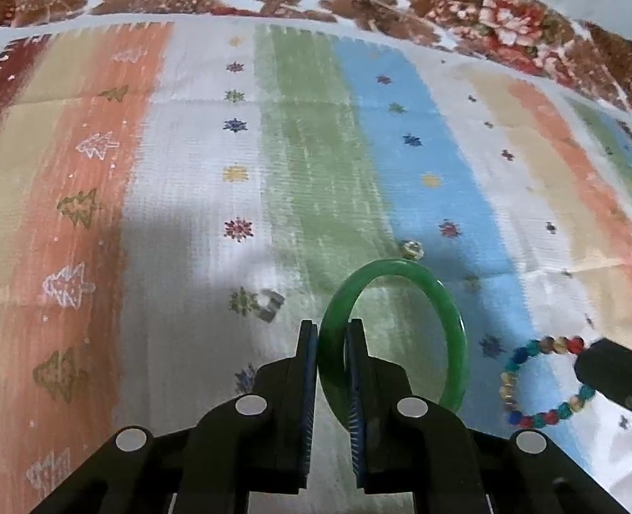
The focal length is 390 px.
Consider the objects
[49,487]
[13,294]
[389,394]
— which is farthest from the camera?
[13,294]

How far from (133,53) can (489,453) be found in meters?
0.509

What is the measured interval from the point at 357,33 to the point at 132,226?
45.9 centimetres

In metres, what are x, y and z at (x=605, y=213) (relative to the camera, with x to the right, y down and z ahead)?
(0.418, -0.058, 0.439)

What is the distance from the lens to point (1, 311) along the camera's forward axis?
0.212 m

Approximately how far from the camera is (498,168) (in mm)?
419

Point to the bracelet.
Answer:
(518,372)

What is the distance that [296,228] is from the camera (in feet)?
1.018

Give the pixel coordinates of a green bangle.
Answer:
[442, 303]

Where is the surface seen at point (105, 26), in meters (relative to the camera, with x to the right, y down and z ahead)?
(-0.304, -0.322, 0.414)

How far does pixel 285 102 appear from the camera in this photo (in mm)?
393

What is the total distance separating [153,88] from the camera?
36.3 centimetres

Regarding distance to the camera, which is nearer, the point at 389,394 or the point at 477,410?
the point at 389,394

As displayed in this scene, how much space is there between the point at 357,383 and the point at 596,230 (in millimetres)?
486

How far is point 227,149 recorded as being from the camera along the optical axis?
1.111 feet

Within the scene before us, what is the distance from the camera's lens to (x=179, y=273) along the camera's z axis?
267 mm

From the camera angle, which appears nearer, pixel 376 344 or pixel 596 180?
pixel 376 344

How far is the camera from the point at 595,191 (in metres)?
0.465

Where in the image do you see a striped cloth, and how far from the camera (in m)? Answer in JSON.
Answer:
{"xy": [198, 177], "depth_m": 0.314}

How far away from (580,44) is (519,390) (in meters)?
0.978
